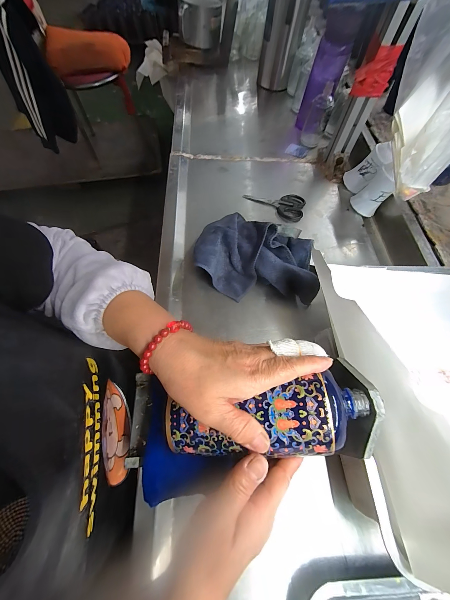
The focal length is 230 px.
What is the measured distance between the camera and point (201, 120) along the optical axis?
69.3 centimetres

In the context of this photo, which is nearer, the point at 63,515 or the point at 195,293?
the point at 63,515

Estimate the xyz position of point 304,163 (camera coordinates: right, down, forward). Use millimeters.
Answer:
(201, -347, 595)

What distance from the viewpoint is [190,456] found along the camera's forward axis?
0.794 ft

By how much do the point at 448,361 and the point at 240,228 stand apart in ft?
1.211

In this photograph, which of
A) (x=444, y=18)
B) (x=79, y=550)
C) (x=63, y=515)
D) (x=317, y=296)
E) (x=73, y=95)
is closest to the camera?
(x=63, y=515)

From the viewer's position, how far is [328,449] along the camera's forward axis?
7.74 inches

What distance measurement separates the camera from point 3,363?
0.169 metres

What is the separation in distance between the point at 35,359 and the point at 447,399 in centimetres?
46.4

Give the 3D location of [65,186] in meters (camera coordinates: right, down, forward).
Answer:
(-1.023, -0.727, 1.501)

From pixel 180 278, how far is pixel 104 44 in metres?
1.436

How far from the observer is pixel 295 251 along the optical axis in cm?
41.8

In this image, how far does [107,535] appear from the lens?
241 millimetres

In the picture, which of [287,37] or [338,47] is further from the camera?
[287,37]

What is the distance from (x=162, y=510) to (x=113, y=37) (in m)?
1.783

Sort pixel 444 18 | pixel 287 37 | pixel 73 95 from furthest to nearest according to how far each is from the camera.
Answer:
pixel 73 95, pixel 287 37, pixel 444 18

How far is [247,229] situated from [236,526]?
0.383 meters

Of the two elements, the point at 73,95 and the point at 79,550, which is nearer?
the point at 79,550

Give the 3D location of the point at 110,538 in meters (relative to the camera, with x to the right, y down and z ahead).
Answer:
(-0.119, 0.249, 0.245)

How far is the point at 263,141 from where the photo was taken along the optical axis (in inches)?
24.67

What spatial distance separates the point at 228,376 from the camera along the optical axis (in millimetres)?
191

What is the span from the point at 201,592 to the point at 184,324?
18.8cm

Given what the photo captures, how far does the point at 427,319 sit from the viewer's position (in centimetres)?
34.8
